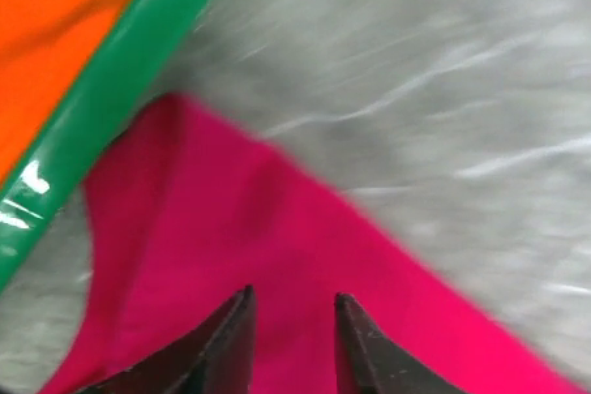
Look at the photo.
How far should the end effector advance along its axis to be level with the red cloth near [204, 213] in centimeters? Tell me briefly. Still 4.0 centimeters.
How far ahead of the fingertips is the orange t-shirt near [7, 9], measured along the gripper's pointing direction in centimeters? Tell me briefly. Around 5.2 centimeters forward.
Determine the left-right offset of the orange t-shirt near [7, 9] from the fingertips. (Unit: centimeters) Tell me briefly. My estimate is 7.7 centimeters to the left.
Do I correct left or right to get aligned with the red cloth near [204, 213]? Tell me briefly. Left, as far as I can tell.
